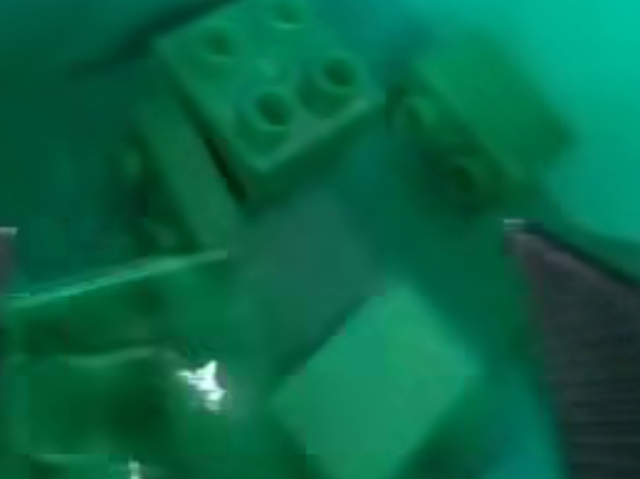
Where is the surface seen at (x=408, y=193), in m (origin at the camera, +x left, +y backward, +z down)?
(-0.017, -0.200, -0.009)

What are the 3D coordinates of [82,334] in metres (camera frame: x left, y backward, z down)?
(0.036, -0.144, 0.014)

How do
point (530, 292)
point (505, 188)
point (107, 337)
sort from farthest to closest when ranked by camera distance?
1. point (505, 188)
2. point (107, 337)
3. point (530, 292)

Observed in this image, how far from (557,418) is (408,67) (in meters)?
0.121

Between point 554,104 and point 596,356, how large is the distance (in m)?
0.127

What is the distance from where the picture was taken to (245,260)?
172mm

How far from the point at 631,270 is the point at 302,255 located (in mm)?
101

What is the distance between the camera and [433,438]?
0.508 ft

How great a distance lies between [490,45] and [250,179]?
0.224ft

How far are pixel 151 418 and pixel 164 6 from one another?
0.079 metres

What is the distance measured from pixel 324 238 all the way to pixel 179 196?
0.033 m

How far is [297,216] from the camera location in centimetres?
18.6

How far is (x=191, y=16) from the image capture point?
187 mm

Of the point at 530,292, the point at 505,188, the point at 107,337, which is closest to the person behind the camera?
the point at 530,292

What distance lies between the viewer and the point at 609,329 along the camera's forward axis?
0.084m

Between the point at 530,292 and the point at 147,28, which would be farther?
the point at 147,28

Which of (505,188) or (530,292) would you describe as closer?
(530,292)

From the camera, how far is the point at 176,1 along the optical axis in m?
0.180

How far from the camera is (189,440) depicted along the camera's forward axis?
0.470 ft

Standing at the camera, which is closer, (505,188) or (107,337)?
(107,337)

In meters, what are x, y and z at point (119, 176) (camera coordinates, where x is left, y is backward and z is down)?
(0.037, -0.176, -0.012)

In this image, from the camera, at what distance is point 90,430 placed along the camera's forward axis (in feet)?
0.450

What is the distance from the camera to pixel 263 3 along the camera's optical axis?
0.180 metres
